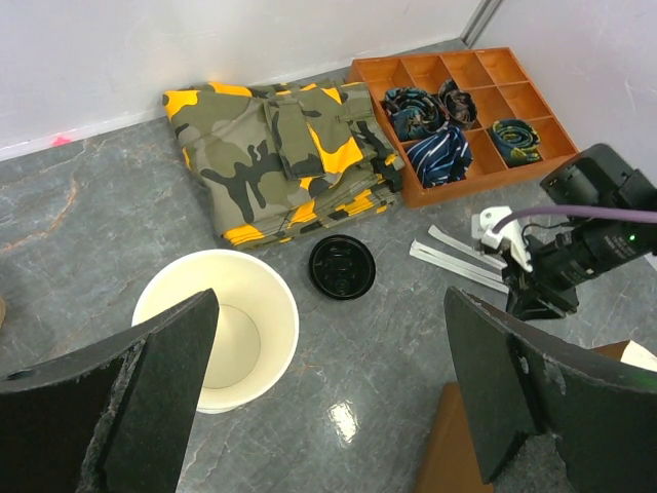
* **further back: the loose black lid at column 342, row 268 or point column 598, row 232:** the loose black lid at column 342, row 268
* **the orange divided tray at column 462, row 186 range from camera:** 0.614 meters
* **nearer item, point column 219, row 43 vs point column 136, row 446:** point column 136, row 446
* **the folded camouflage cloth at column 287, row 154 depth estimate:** 0.551 meters
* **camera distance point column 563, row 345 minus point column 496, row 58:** -0.679 meters
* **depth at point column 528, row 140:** 0.664 meters
